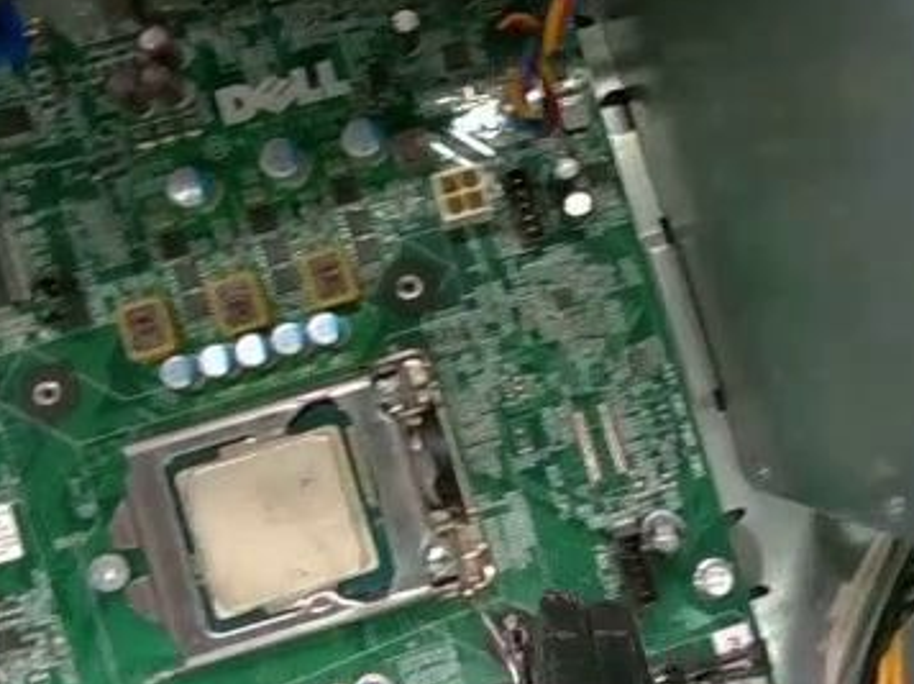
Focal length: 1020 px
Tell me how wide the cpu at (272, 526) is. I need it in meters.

0.034 meters

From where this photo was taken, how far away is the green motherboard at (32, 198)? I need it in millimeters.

207 millimeters

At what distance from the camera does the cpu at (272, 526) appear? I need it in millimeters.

201 millimeters

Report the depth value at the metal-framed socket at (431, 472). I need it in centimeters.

21.0 centimeters

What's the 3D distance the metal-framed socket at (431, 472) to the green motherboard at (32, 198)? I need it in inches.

3.9 inches

